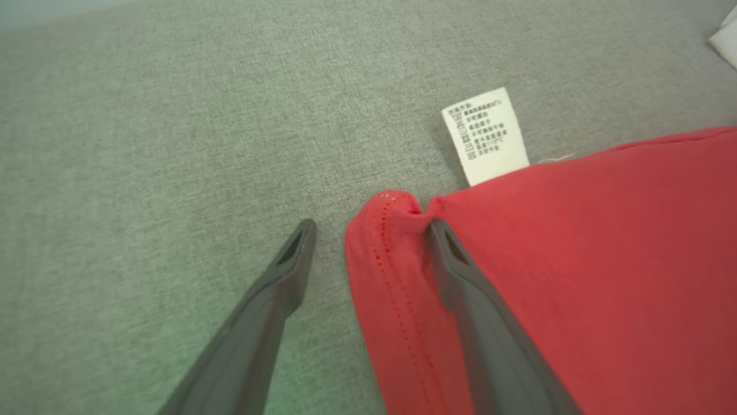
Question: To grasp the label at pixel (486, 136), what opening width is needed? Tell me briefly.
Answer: Best guess: 0.028 metres.

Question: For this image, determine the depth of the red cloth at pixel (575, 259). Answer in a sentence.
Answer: The red cloth at pixel (575, 259) sits about 0.099 metres away.

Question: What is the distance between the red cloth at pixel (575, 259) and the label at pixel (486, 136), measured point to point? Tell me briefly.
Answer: Estimated: 0.056 metres.

